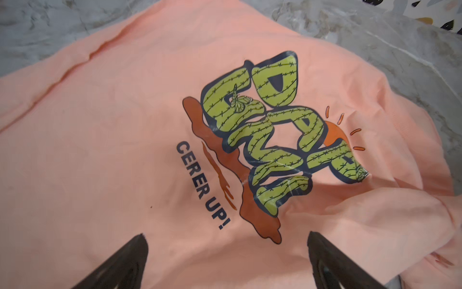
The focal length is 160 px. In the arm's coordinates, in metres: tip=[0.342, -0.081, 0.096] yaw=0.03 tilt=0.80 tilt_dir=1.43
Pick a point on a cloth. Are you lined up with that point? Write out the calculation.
Cloth: pixel (202, 129)
Where the gripper would land if lowered straight down: (212, 229)
Error right in the picture ≈ -0.015 m
Error up in the picture ≈ 0.106 m
Picture right, in the arm's axes = (cos(yaw), sin(yaw)) = (cos(0.03), sin(0.03)) = (1.000, 0.030)
Picture up, in the arm's axes = (-sin(yaw), cos(yaw)) = (-0.030, 1.000)
Move = error right × picture right + error up × picture up = -0.015 × (1.000, 0.030) + 0.106 × (-0.030, 1.000) = (-0.018, 0.106) m
Goal = tip + move = (0.342, -0.081) + (-0.018, 0.106) = (0.324, 0.025) m
Distance to move = √((-0.018)² + 0.106²) = 0.108 m
Lined up (within 0.02 m)? 0.108 ≥ 0.02, so no
